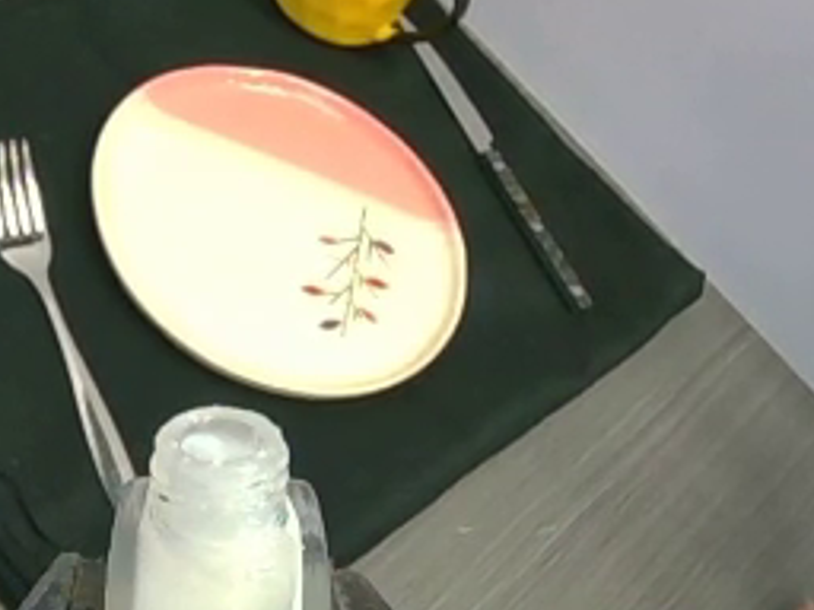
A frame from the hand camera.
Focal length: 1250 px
If an object sitting exactly at the photo's centre swapped places with the bottle near [220, 567], which way would that object move, right or left? left
With the camera held level facing south, which way from centre lies the bottle near [220, 567], east or west? east
